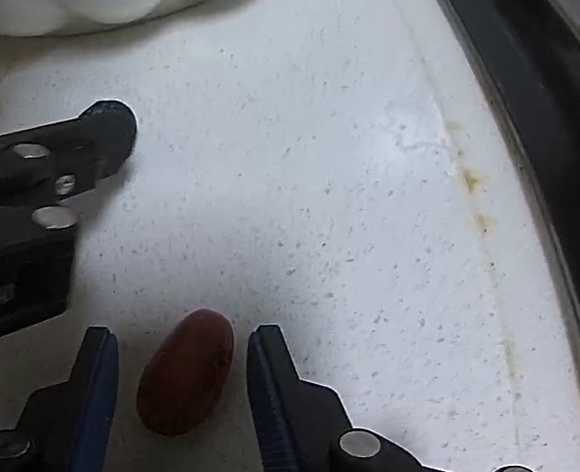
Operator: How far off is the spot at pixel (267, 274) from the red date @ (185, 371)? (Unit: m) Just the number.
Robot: 0.042
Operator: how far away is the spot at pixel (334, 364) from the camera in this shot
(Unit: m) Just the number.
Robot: 0.136
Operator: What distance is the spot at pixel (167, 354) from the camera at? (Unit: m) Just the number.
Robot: 0.123
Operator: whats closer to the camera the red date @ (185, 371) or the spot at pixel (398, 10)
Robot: red date @ (185, 371)
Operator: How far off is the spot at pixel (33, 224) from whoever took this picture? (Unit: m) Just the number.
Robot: 0.086
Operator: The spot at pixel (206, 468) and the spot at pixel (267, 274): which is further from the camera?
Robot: spot at pixel (267, 274)
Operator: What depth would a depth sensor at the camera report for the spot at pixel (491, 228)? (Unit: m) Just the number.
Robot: 0.159
